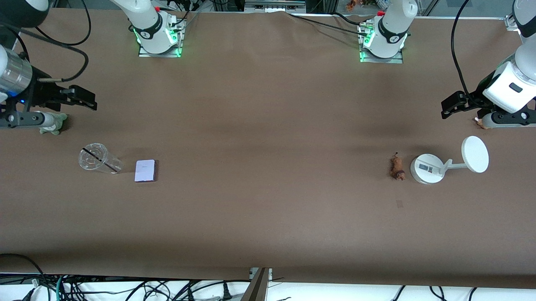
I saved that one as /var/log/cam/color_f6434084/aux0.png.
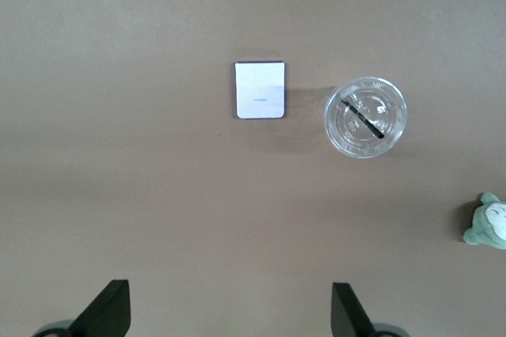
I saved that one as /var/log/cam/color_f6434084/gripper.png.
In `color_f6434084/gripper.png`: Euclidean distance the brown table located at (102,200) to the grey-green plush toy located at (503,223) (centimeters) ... 66.5
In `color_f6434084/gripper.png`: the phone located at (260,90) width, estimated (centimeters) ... 7.5
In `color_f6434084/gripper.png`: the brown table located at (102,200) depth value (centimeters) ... 60.0
